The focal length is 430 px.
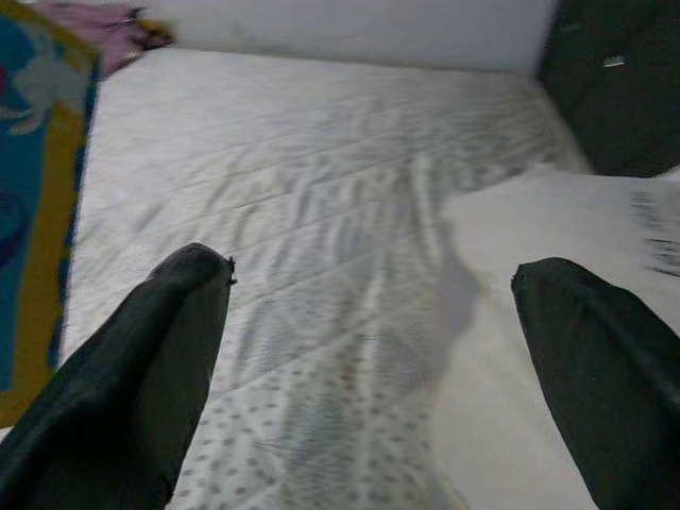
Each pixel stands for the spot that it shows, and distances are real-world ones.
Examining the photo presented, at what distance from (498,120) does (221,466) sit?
88.0cm

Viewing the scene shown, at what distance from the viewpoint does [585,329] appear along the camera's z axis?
75 millimetres

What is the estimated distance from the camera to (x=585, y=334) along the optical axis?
75 mm

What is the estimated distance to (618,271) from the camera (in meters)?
0.345

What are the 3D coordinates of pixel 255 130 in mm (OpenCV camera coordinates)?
(-182, -249, 892)

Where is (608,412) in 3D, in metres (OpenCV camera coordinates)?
(0.043, 0.026, 0.070)

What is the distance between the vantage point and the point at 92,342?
0.204ft

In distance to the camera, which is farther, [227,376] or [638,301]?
[227,376]

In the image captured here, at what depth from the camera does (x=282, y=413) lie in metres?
0.425

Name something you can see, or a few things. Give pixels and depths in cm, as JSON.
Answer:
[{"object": "pillow", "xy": [553, 218], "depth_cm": 42.5}]

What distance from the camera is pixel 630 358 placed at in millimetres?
64

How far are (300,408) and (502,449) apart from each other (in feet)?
0.692

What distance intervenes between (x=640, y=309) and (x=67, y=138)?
9.76 inches

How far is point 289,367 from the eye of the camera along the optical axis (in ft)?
1.526

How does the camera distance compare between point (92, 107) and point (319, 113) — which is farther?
point (319, 113)

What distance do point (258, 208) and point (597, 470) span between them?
2.114ft

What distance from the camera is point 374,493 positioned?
0.378 metres

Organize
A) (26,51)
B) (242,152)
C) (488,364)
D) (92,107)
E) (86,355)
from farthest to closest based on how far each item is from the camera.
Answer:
(242,152), (488,364), (92,107), (26,51), (86,355)
